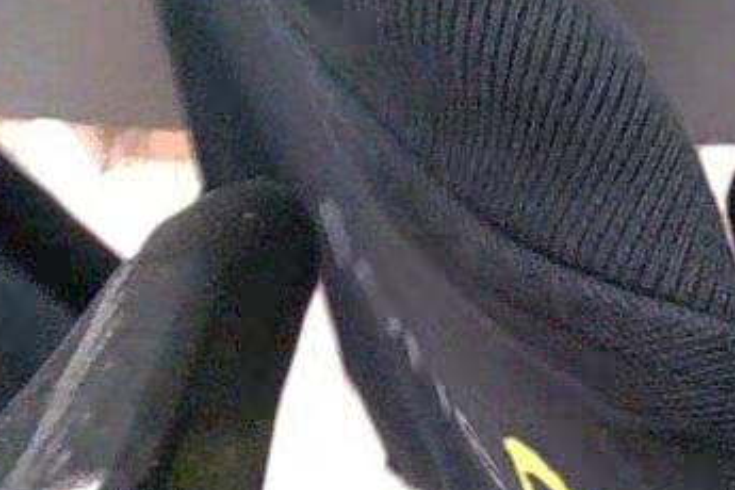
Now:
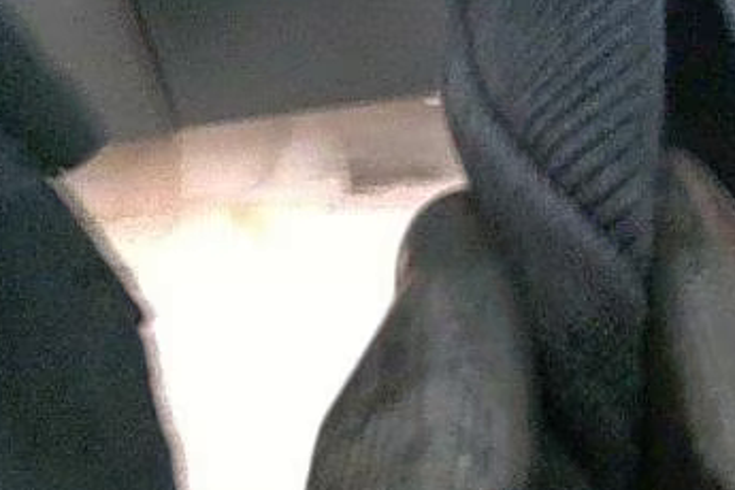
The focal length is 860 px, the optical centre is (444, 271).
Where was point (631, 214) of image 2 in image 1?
moved
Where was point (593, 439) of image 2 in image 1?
on the gripper
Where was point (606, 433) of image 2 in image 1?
on the gripper
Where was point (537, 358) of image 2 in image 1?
on the gripper
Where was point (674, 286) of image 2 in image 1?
on the gripper
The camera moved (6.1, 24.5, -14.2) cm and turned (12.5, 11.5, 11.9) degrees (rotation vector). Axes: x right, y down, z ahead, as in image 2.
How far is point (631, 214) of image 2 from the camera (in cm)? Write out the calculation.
Same point in image 1: it moved, so can't triangulate
Depth ≈ 6.6 cm
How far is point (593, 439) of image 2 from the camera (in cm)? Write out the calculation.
Same point in image 1: it moves with the camera, so can't triangulate
Depth ≈ 6.7 cm
